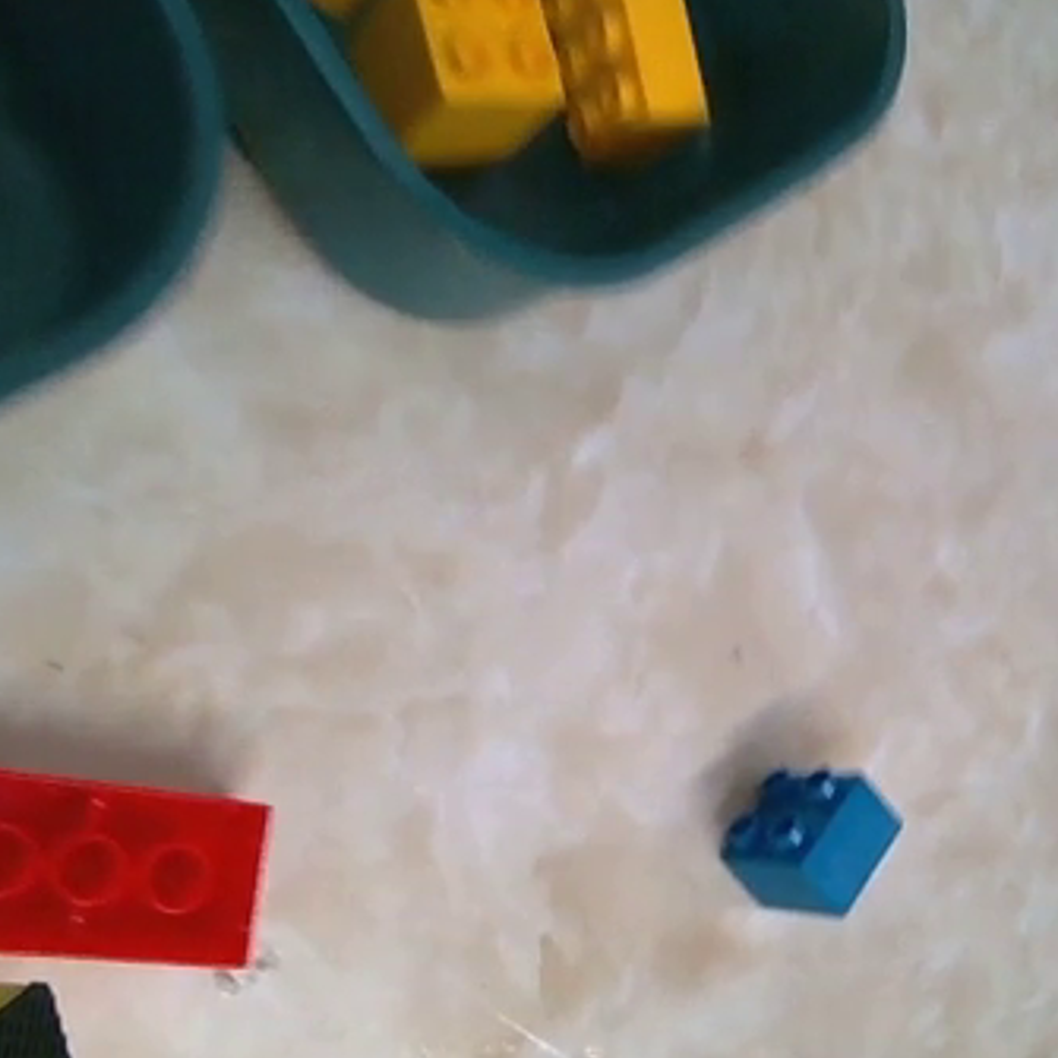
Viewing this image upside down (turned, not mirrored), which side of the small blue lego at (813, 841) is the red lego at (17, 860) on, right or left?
right

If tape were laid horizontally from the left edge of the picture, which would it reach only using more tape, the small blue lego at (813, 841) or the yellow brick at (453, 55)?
the small blue lego

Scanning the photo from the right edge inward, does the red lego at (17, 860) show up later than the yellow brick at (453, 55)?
yes

